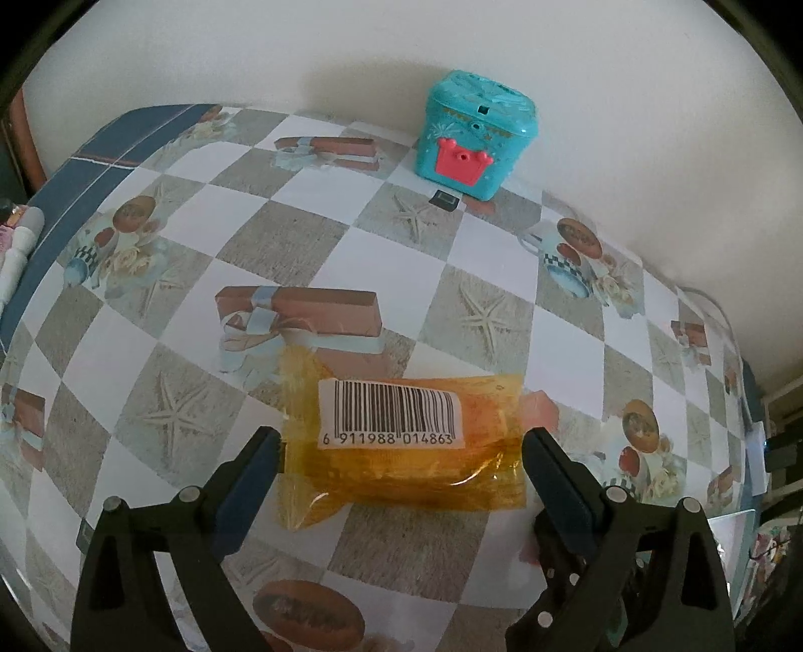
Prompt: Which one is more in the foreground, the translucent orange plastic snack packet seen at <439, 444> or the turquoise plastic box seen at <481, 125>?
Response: The translucent orange plastic snack packet is the nearer one.

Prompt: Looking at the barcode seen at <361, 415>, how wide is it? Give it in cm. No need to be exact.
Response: 2 cm, roughly.

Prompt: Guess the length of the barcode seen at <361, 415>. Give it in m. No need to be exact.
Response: Roughly 0.05 m at its longest.

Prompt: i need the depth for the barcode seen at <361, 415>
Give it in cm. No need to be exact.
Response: Looks like 11 cm.

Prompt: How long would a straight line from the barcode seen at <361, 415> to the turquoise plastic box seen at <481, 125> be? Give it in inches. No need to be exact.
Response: Estimated: 7 in.

